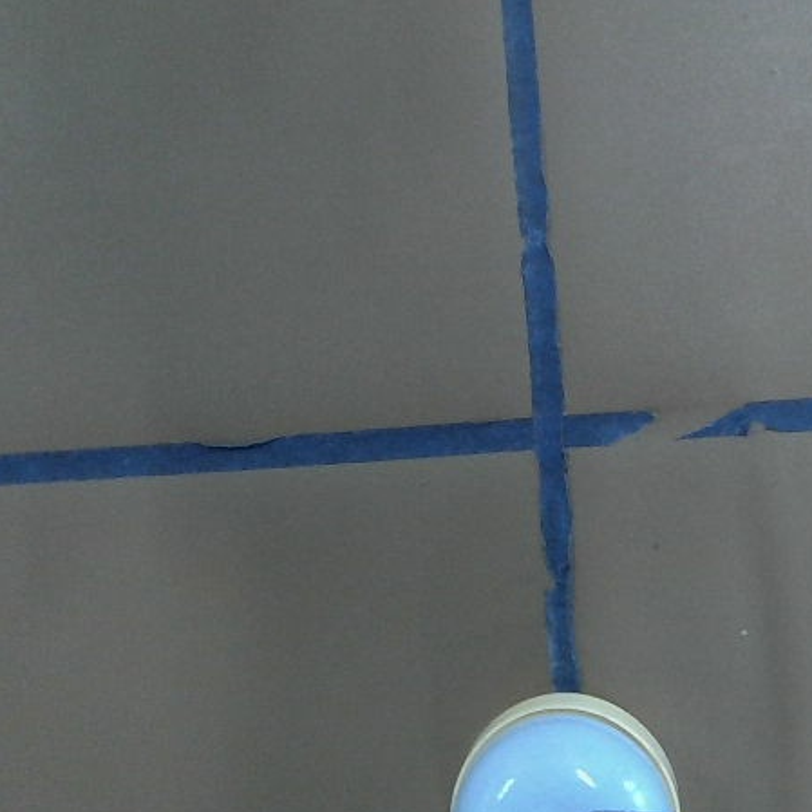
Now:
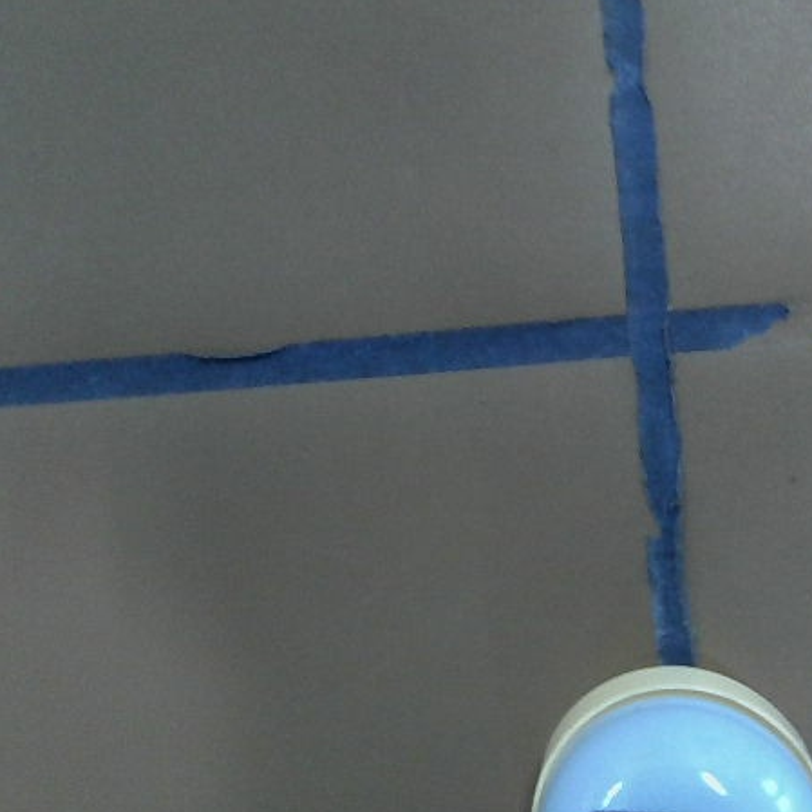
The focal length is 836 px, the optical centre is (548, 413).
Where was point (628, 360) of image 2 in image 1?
[533, 453]
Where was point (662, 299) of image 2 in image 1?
[559, 406]
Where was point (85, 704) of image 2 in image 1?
[109, 715]
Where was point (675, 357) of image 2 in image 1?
[568, 450]
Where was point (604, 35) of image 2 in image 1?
[519, 208]
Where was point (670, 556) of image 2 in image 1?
[562, 604]
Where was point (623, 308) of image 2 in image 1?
[529, 413]
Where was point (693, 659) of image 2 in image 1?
[578, 685]
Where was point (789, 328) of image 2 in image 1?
[654, 430]
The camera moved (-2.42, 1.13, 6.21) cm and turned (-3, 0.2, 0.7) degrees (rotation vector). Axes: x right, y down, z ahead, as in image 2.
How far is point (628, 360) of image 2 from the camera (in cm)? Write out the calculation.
Match in image 1: (533, 453)
Lens distortion: small
Corrected for the turn = (533, 453) rotated by (3, -0.2, -0.7) degrees = (530, 409)
Disparity in x = 530 - 628 = -98 px
Pixels from centre = 530 - 548 = -18 px
Depth = (focal length * move right - pixels from centre * move ahead) / disparity = (836 * (-2.42) - (-18) * 6.21) / (-98) = (-2023.12 - (-111.78)) / (-98) = -1911.34 / (-98) = 19.5 cm
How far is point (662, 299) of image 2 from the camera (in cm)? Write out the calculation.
Match in image 1: (559, 406)
Lens distortion: small
Corrected for the turn = (559, 406) rotated by (3, -0.2, -0.7) degrees = (556, 362)
Disparity in x = 556 - 662 = -106 px
Pixels from centre = 556 - 548 = 8 px
Depth = (focal length * move right - pixels from centre * move ahead) / disparity = (836 * (-2.42) - 8 * 6.21) / (-106) = (-2023.12 - 49.68) / (-106) = -2072.8 / (-106) = 19.6 cm
